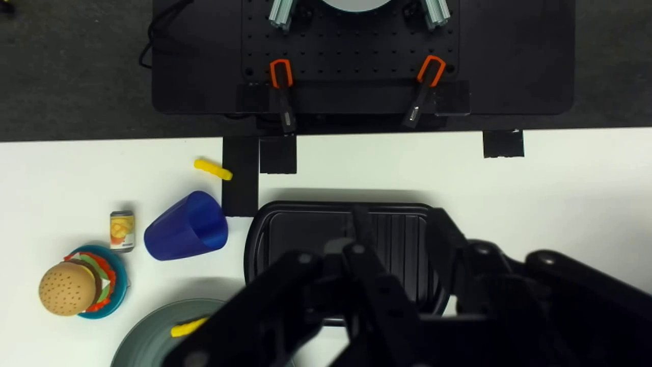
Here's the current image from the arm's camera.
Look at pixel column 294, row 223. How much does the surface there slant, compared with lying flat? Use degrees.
3°.
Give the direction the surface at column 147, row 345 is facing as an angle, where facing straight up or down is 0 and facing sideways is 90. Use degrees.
35°.
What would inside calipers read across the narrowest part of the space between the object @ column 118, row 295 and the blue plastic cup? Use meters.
0.073 meters.
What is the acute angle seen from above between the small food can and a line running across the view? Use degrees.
90°.
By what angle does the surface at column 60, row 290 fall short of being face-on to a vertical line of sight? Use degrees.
5°.
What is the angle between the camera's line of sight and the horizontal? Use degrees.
84°.
